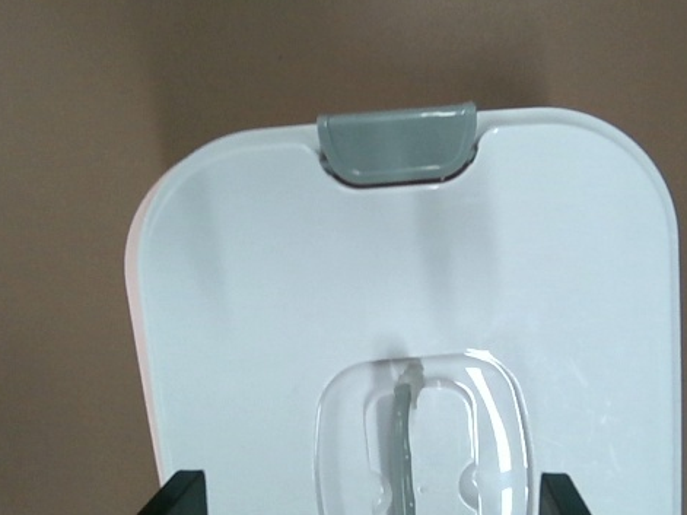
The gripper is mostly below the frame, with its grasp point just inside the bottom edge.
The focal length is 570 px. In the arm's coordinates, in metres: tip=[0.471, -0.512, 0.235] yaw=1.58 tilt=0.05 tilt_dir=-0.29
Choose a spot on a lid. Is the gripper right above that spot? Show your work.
Lid: at (372, 359)
Going straight down, the gripper lands at: (388, 400)
Offset right in the picture: about -0.007 m
Offset up in the picture: about 0.019 m
Picture right, in the arm's axes = (cos(yaw), sin(yaw)) = (cos(1.58), sin(1.58)) = (-0.009, 1.000)
Picture up, in the arm's axes = (-sin(yaw), cos(yaw)) = (-1.000, -0.009)
Move = offset right * picture right + offset up * picture up = -0.007 * (-0.009, 1.000) + 0.019 * (-1.000, -0.009) = (-0.019, -0.007) m
New position = tip + move = (0.471, -0.512) + (-0.019, -0.007) = (0.452, -0.519) m
Length of the move = sqrt((-0.019)^2 + (-0.007)^2) = 0.02025 m
Lined up (within 0.02 m)? 0.02025 >= 0.02, so no
